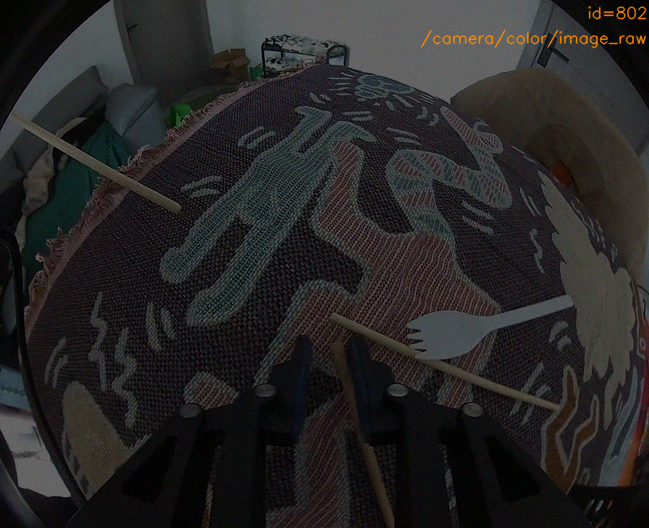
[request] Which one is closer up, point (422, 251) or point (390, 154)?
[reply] Point (422, 251)
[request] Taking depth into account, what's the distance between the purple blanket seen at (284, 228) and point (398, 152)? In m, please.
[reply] 0.127 m
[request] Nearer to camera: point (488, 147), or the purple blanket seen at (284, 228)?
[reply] The purple blanket seen at (284, 228)
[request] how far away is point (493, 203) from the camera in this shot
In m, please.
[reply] 0.180 m
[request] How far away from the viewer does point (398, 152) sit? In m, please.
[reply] 0.195 m
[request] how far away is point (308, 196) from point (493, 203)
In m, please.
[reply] 0.162 m
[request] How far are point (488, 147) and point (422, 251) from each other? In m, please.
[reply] 0.200 m
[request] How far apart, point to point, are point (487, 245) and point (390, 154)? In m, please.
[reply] 0.111 m
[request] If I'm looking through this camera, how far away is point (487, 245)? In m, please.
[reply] 0.160 m
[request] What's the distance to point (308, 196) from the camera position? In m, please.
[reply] 0.165 m
